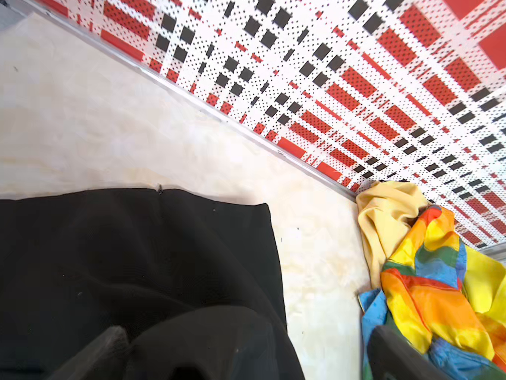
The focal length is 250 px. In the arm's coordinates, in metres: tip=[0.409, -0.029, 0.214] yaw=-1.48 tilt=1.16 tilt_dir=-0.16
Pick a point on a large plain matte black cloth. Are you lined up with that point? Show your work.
Large plain matte black cloth: pixel (77, 263)
Going straight down, the gripper lands at: (137, 375)
Offset right in the picture ≈ -0.074 m
Offset up in the picture ≈ 0.067 m
Picture right, in the arm's axes = (cos(yaw), sin(yaw)) = (cos(-1.48), sin(-1.48)) = (0.091, -0.996)
Picture up, in the arm's axes = (-sin(yaw), cos(yaw)) = (0.996, 0.091)
Move = offset right · picture right + offset up · picture up = -0.074 · (0.091, -0.996) + 0.067 · (0.996, 0.091) = (0.060, 0.080) m
Target = tip + move = (0.409, -0.029) + (0.060, 0.080) = (0.469, 0.051) m
Distance to move = √(0.060² + 0.080²) = 0.100 m
Lined up (within 0.02 m)? 0.100 ≥ 0.02, so no
